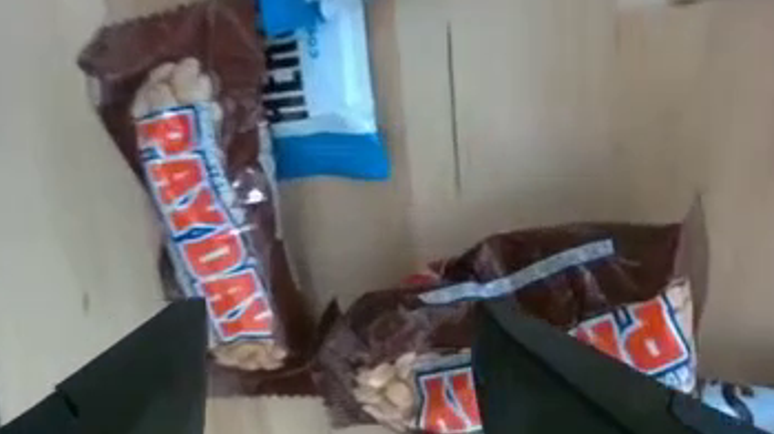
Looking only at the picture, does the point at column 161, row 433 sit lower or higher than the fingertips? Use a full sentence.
The point at column 161, row 433 is lower in the picture.

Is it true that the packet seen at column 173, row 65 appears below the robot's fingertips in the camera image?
No.

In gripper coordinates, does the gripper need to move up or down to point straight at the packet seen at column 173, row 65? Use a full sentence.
To aim directly at the packet seen at column 173, row 65, the end effector must shift, in its own frame, up.

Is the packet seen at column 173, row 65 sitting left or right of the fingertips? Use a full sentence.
Aligning the TCP with the packet seen at column 173, row 65 requires a shift to the left.

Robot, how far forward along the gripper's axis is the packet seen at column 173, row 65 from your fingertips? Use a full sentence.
Along the gripper's pointing direction, the packet seen at column 173, row 65 lies ahead of the fingertips by 6.1 cm.

